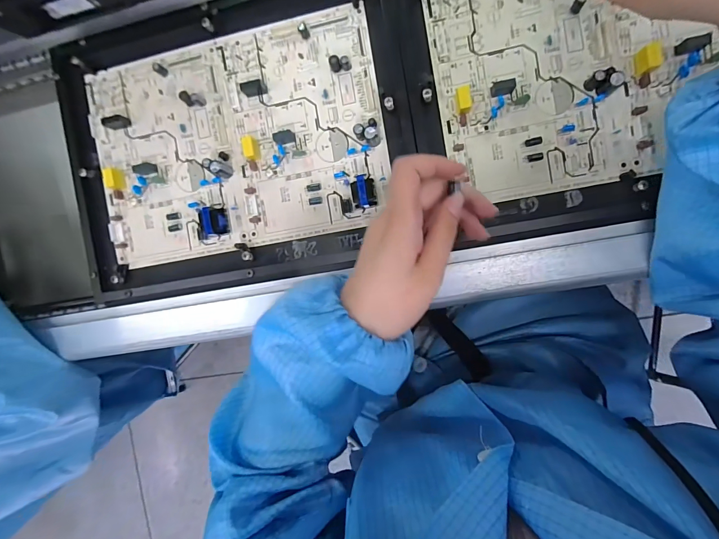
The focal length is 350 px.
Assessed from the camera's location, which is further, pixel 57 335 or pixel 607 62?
pixel 57 335

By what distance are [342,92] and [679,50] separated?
276 mm

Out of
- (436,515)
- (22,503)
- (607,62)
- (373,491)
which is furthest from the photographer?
(22,503)

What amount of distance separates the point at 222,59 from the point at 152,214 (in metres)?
0.165

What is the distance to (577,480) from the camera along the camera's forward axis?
207 millimetres

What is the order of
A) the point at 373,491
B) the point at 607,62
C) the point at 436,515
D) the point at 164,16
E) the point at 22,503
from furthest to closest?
the point at 22,503 > the point at 164,16 > the point at 607,62 > the point at 373,491 > the point at 436,515

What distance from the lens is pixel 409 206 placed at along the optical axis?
0.696 ft

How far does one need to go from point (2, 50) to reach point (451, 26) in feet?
1.486

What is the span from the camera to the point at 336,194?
1.082 ft

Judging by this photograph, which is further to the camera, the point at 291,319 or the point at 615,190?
the point at 615,190

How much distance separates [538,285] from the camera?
297 millimetres

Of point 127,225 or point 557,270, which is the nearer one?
point 557,270

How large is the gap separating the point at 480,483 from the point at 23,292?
0.628 metres

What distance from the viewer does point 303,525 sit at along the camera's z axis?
26.3cm

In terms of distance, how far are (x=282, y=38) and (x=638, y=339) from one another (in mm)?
526

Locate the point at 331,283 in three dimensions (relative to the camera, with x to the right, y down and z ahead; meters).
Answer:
(-0.020, 0.010, 0.250)

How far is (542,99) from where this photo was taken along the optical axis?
0.972 feet

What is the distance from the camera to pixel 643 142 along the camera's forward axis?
0.282 metres

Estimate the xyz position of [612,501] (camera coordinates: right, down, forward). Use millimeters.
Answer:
(139, 127, 192)

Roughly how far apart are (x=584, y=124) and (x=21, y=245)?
685 millimetres

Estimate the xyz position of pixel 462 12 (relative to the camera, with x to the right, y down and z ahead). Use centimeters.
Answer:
(9.0, -22.4, 30.3)

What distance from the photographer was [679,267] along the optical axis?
0.259 m

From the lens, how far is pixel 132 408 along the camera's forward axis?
648 millimetres
